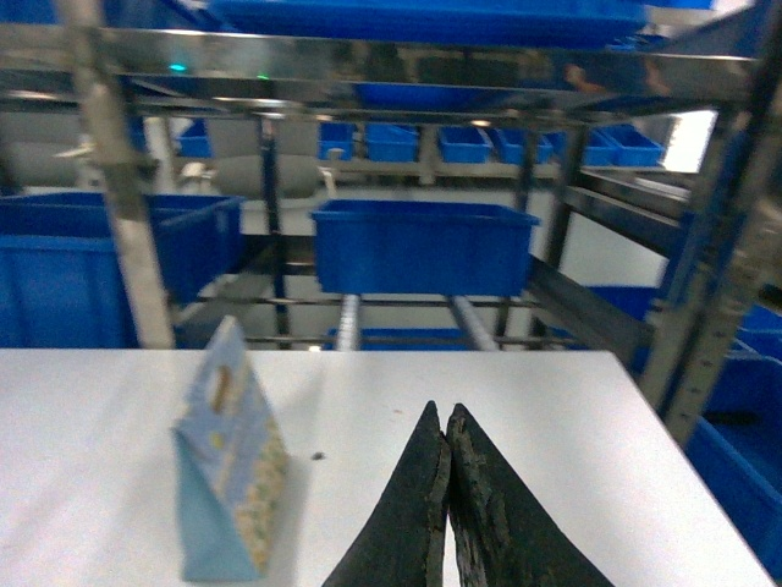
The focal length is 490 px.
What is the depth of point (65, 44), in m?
0.434
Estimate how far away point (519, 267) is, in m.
1.013
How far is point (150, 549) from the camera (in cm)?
36.8
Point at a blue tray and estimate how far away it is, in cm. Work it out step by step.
Position in the image: (375, 247)
Edges: (315, 245), (527, 249)
Size in the image = sqrt((527 - 315)^2 + (249 - 245)^2) = 212 px
Physical size: about 43.0 cm
Depth = focal length * physical size / size in the image = 490 * 43.0 / 212 = 99.4 cm
